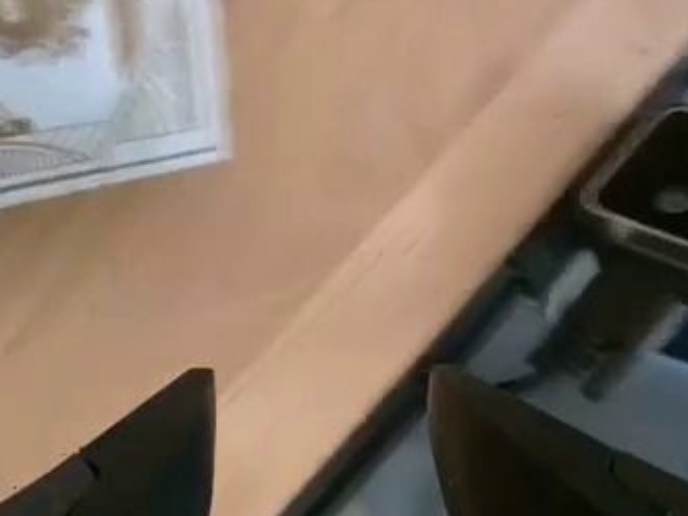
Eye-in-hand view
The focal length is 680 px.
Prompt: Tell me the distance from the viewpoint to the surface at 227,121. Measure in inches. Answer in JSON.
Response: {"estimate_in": 5.4}

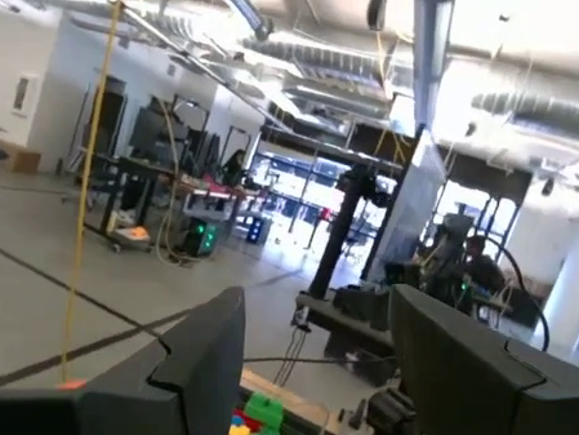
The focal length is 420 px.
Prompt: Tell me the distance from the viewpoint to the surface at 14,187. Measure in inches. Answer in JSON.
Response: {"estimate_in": 203.8}

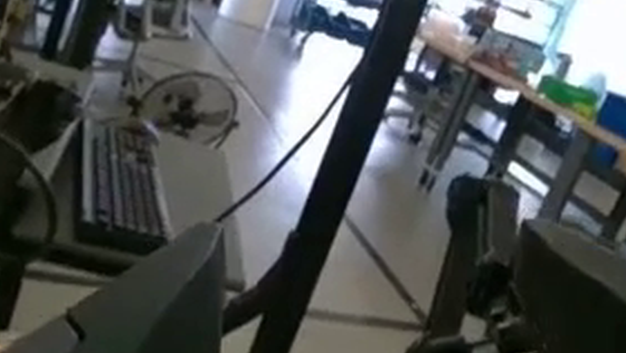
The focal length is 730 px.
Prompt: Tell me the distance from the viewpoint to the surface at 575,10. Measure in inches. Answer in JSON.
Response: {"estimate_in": 223.1}

